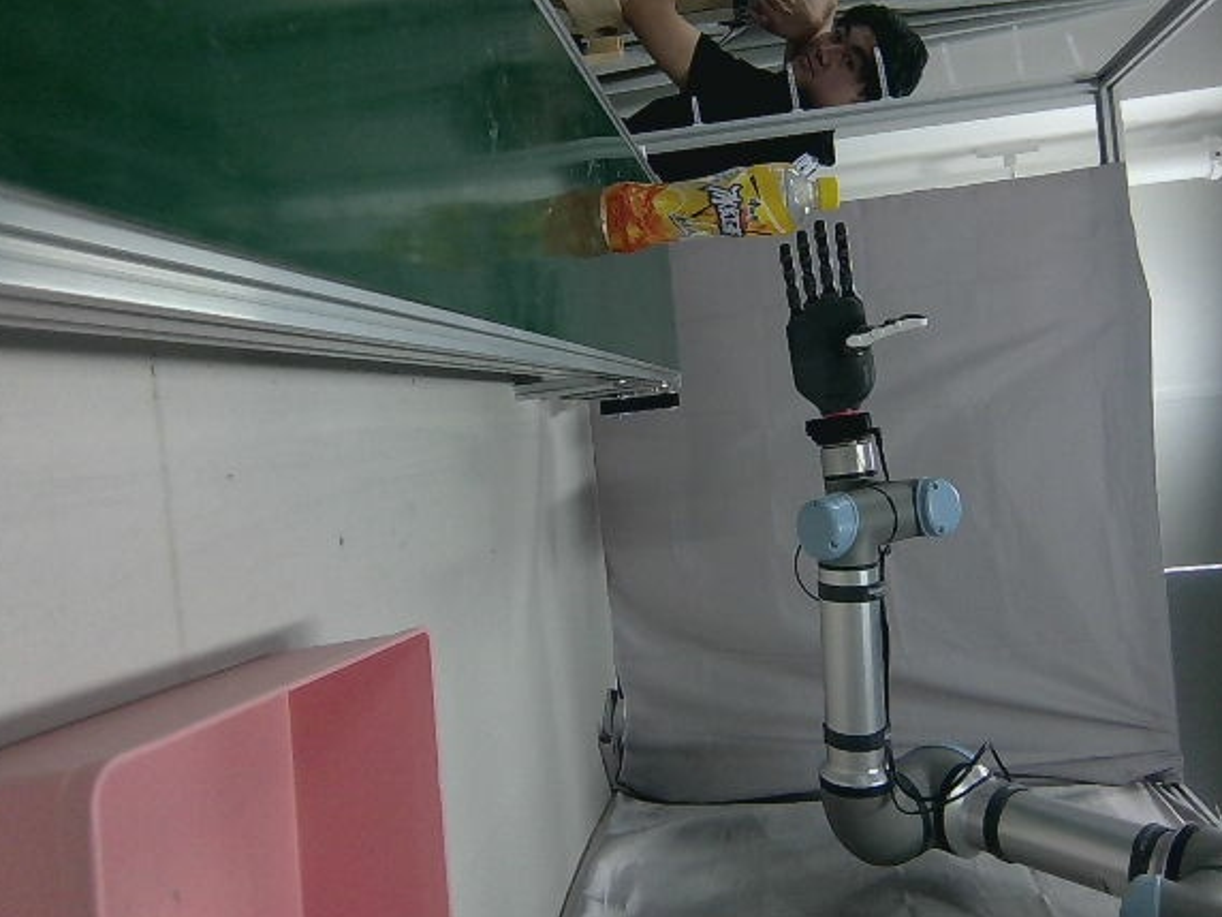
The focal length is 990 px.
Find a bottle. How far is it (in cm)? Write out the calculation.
Position in the image: (765, 199)
Endpoints: (715, 175), (723, 235)
Apparent size = sqrt((723 - 715)**2 + (235 - 175)**2) = 61 px
Actual size ~ 5.9 cm
Distance = focal length * actual size / apparent size = 990 * 5.9 / 61 = 95.8 cm
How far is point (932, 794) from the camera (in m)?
1.24
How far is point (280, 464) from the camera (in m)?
0.69
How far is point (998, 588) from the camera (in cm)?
163.9
